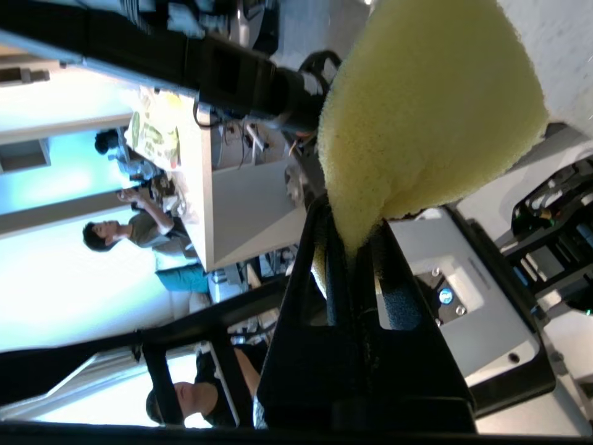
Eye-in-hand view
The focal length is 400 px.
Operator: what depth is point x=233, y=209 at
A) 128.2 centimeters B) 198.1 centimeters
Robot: B
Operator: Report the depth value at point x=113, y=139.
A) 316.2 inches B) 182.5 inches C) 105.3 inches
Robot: B
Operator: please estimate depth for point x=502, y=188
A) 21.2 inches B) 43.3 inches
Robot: B
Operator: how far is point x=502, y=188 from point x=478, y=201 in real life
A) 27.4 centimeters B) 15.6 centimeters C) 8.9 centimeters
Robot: C
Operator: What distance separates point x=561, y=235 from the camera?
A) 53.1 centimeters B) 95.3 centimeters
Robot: B
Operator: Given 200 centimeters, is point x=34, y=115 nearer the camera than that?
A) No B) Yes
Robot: A
